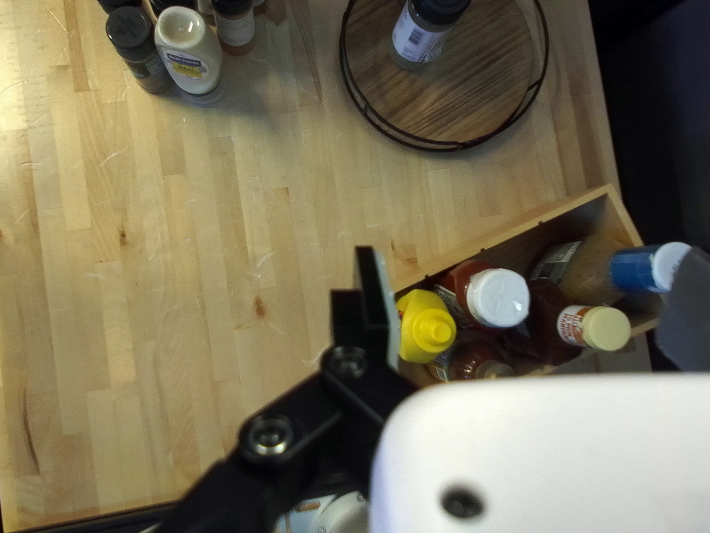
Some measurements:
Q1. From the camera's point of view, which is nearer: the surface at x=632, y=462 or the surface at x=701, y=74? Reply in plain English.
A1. Of the surface at x=632, y=462 and the surface at x=701, y=74, the lower depth value goes to the surface at x=632, y=462.

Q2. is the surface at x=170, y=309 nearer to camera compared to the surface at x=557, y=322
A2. No

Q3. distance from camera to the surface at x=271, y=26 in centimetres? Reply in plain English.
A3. The surface at x=271, y=26 sits 60.6 centimeters from the camera.

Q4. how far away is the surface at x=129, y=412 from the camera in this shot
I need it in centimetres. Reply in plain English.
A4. The distance from the camera to the surface at x=129, y=412 is 56.1 centimeters.

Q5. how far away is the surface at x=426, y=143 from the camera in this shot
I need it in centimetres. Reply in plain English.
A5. Along the camera's viewing axis, the surface at x=426, y=143 is 60.6 centimeters out.

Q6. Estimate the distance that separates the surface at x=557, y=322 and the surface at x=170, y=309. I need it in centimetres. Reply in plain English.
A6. The segment joining the surface at x=557, y=322 and the surface at x=170, y=309 has a length of 40.3 centimeters.

